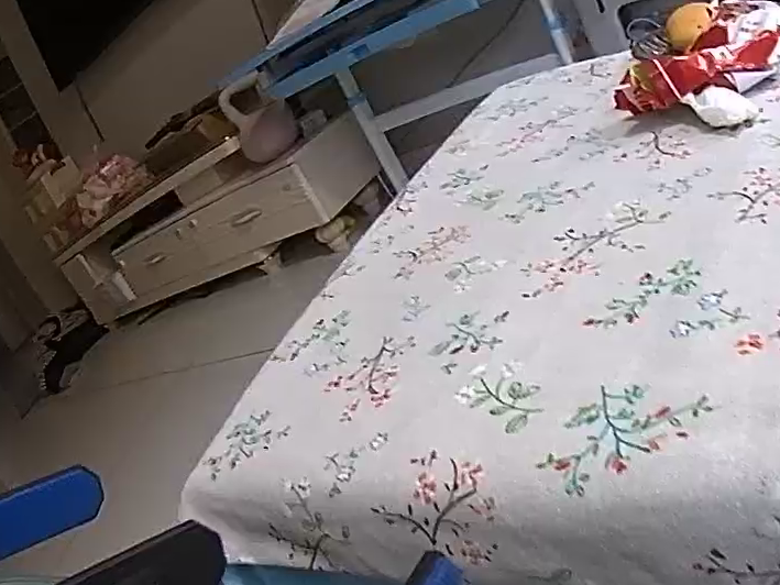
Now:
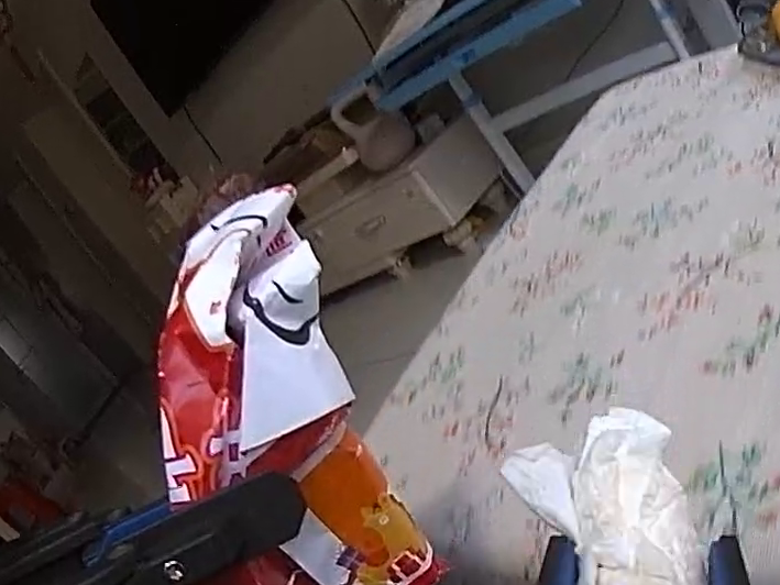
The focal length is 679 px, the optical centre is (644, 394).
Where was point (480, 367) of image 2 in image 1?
[364, 327]
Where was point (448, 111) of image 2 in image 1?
[332, 107]
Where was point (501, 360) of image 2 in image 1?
[385, 320]
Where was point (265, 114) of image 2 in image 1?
[153, 97]
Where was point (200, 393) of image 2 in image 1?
moved
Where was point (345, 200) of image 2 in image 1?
[223, 190]
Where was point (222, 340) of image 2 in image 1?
moved
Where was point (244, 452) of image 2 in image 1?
moved
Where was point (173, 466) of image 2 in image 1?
moved
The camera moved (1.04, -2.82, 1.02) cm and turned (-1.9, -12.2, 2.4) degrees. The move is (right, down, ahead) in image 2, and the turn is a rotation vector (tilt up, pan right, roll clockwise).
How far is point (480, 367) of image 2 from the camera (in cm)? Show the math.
In image 1: (364, 327)
Lens distortion: too large to triangulate
Estimated depth ≈ 35.1 cm
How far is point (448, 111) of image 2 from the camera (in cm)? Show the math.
In image 1: (332, 107)
Lens distortion: too large to triangulate
Estimated depth ≈ 173.9 cm
